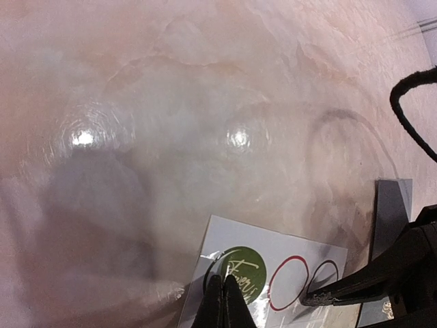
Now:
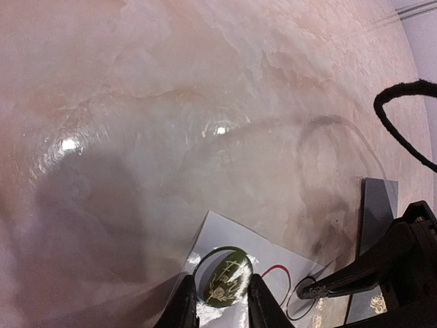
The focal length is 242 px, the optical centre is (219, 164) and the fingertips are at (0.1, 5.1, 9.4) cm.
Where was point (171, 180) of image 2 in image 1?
[208, 150]
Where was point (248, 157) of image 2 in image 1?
[282, 137]
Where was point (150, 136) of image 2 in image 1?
[194, 101]
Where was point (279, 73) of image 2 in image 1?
[312, 63]
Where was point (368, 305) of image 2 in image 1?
[380, 310]
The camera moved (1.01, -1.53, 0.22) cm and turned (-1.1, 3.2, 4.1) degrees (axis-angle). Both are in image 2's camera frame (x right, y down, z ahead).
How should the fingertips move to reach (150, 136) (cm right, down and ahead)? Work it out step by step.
In image 1: (194, 101)
Lens distortion: small
Without the rotation = (194, 101) rotated by (1.1, -3.2, -4.1) degrees = (175, 98)
Parallax in y = 98 − 136 = -38 px
Pixels from centre = 98 − 164 = -66 px
Depth = (focal length × move down − pixels from centre × move ahead) / parallax = (242 × (-1.53) − (-66) × 0.22) / (-38) = (-370.26 − (-14.52)) / (-38) = -355.74 / (-38) = 9.4 cm
Right of the camera = (x − centre x) × depth / focal length = (150 − 219) × 9.4 / 242 = -2.7 cm
Down from the camera = (y − centre y) × depth / focal length = (136 − 164) × 9.4 / 242 = -1.1 cm
Offset = (right, down, depth) − fingertips = (-2.7, -1.1, 9.4) − (0.1, 5.1, 9.4) = (-2.8, -6.2, 0.0) cm
If I closed now, would that point be between the fingertips? no
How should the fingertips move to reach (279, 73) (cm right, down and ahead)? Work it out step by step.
In image 1: (312, 63)
Lens distortion: too large to triangulate
Estimated depth ≈ 13.5 cm
Right of the camera ≈ 3.6 cm
Down from the camera ≈ -5.5 cm
Offset = (right, down, depth) − fingertips = (3.6, -5.5, 13.5) − (0.1, 5.1, 9.4) = (3.5, -10.6, 4.1) cm
If I closed now, would that point be between the fingertips? no
